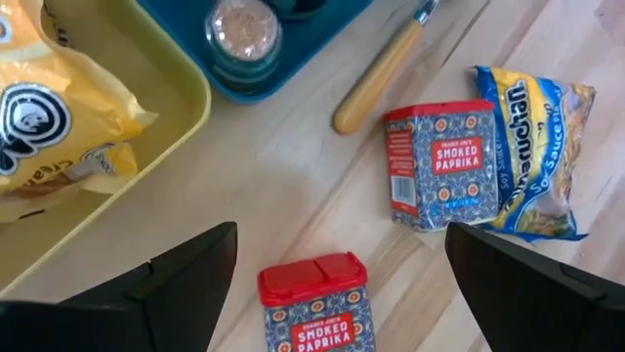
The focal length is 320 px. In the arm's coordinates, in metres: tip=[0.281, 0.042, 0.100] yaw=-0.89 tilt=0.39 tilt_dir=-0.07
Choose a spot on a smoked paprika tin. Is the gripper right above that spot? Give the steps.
Smoked paprika tin: at (311, 289)
Spot straight below the gripper: (285, 196)
Error right in the image ≈ 0.006 m
Error up in the image ≈ -0.048 m
Image right, in the arm's axes = (cos(yaw), sin(yaw)) = (cos(-0.89), sin(-0.89)) = (0.629, -0.777)
Image up, in the arm's axes = (-sin(yaw), cos(yaw)) = (0.777, 0.629)
Move = error right × image right + error up × image up = 0.006 × (0.629, -0.777) + (-0.048) × (0.777, 0.629) = (-0.034, -0.035) m
Target = tip + move = (0.281, 0.042) + (-0.034, -0.035) = (0.247, 0.007) m
Distance to move = √((-0.034)² + (-0.035)²) = 0.049 m
Lined up (within 0.02 m)? 0.049 ≥ 0.02, so no
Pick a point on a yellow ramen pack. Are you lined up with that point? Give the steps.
Yellow ramen pack: at (543, 106)
Spot straight below the gripper: (285, 196)
Error right in the image ≈ 0.182 m
Error up in the image ≈ 0.063 m
Image right, in the arm's axes = (cos(yaw), sin(yaw)) = (cos(-0.89), sin(-0.89)) = (0.629, -0.777)
Image up, in the arm's axes = (-sin(yaw), cos(yaw)) = (0.777, 0.629)
Move = error right × image right + error up × image up = 0.182 × (0.629, -0.777) + 0.063 × (0.777, 0.629) = (0.163, -0.102) m
Target = tip + move = (0.281, 0.042) + (0.163, -0.102) = (0.444, -0.060) m
Distance to move = √(0.163² + (-0.102)²) = 0.192 m
Lined up (within 0.02 m)? 0.192 ≥ 0.02, so no
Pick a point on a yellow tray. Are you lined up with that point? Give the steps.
Yellow tray: at (113, 32)
Spot straight below the gripper: (285, 196)
Error right in the image ≈ -0.102 m
Error up in the image ≈ 0.100 m
Image right, in the arm's axes = (cos(yaw), sin(yaw)) = (cos(-0.89), sin(-0.89)) = (0.629, -0.777)
Image up, in the arm's axes = (-sin(yaw), cos(yaw)) = (0.777, 0.629)
Move = error right × image right + error up × image up = -0.102 × (0.629, -0.777) + 0.100 × (0.777, 0.629) = (0.014, 0.142) m
Target = tip + move = (0.281, 0.042) + (0.014, 0.142) = (0.295, 0.184) m
Distance to move = √(0.014² + 0.142²) = 0.143 m
Lined up (within 0.02 m)? 0.143 ≥ 0.02, so no
